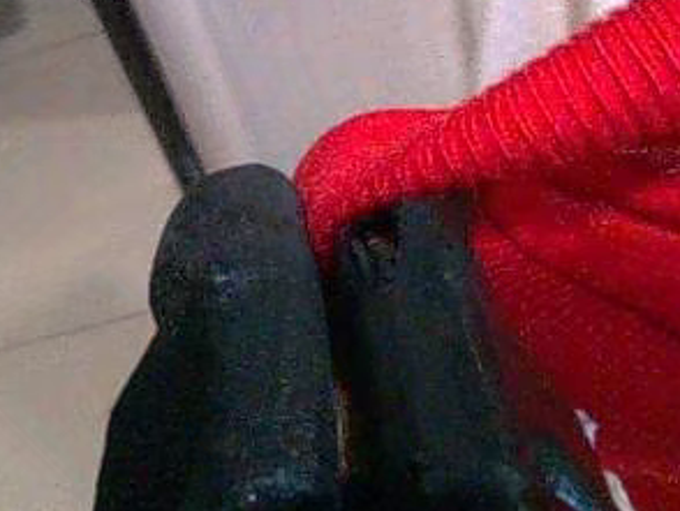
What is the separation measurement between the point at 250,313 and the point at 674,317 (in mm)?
52

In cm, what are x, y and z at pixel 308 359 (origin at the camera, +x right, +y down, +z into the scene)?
(-0.2, 0.7, 6.7)

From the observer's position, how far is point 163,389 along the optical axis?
0.068 meters

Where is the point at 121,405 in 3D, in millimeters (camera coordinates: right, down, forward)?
(-17, 11, 72)

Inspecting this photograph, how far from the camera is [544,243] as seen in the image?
10.1 cm

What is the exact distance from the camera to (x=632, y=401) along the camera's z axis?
10.8cm

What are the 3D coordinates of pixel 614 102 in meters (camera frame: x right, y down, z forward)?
(0.018, -0.010, 0.065)

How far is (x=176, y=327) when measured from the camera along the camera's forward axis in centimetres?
7.2

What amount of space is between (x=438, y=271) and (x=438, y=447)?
14 millimetres

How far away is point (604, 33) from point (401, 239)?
0.069 feet

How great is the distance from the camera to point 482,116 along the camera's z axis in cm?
7.3

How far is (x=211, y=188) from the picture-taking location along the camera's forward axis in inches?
3.24

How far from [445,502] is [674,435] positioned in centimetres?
5.7

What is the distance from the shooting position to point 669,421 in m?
0.108

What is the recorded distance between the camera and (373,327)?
71mm

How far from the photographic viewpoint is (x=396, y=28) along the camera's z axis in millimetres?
486

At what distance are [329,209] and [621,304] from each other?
3.9cm
